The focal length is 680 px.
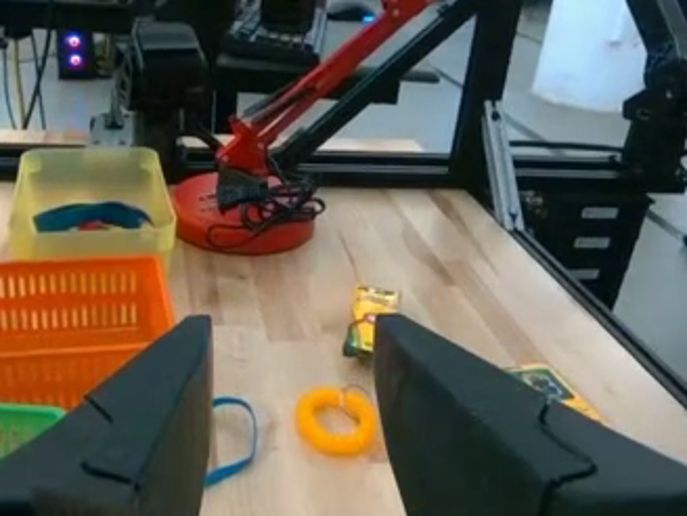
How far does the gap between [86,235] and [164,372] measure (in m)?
0.43

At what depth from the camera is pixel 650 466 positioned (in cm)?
6.7

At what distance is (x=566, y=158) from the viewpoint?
0.91m

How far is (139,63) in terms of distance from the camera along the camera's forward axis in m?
0.65

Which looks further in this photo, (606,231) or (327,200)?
(606,231)

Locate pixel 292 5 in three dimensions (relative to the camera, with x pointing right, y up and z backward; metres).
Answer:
(-0.037, 0.181, -0.476)

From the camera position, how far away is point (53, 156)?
60.8 centimetres

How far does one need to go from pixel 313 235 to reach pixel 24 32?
2.358 feet

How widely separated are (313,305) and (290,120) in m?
0.22

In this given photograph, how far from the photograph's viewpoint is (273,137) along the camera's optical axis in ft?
2.22

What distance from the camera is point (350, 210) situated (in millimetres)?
736

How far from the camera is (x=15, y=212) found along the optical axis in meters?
0.50

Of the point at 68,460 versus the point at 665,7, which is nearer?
the point at 68,460

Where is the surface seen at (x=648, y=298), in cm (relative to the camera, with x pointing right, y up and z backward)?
(108.7, -14.2, -266.8)

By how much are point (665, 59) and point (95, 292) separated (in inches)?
28.12

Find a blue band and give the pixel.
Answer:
(84, 215)

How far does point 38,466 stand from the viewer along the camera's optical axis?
0.06m

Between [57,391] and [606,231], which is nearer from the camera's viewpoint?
[57,391]
